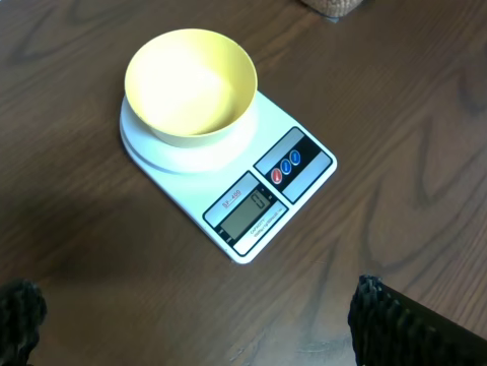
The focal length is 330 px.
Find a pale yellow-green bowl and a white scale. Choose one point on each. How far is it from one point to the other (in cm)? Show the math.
Pale yellow-green bowl: at (191, 77), depth ≈ 33.6 cm
White scale: at (240, 182), depth ≈ 32.5 cm
Gap across the image ≈ 11.7 cm
Depth gap = 33.6 − 32.5 = 1.1 cm
Total distance = √(gap across the image² + depth gap²) = √(11.7² + 1.1²) = 11.8 cm
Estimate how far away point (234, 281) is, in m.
0.310
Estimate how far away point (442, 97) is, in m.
0.388
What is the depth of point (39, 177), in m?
0.351
